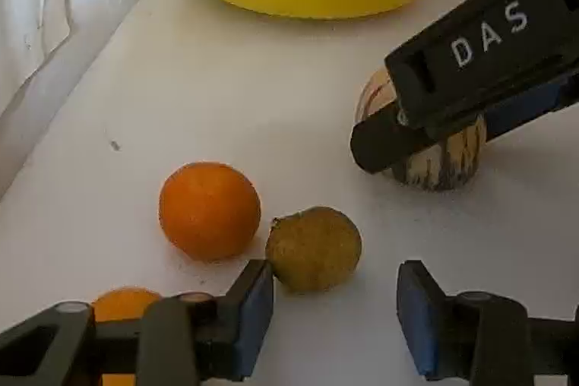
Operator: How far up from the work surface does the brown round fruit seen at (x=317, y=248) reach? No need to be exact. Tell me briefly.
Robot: Its top is 27 mm up.
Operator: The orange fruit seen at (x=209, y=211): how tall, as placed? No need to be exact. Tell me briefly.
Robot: It's 24 mm tall.
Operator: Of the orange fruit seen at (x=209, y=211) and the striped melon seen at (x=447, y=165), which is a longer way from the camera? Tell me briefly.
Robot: The striped melon is the farther one.
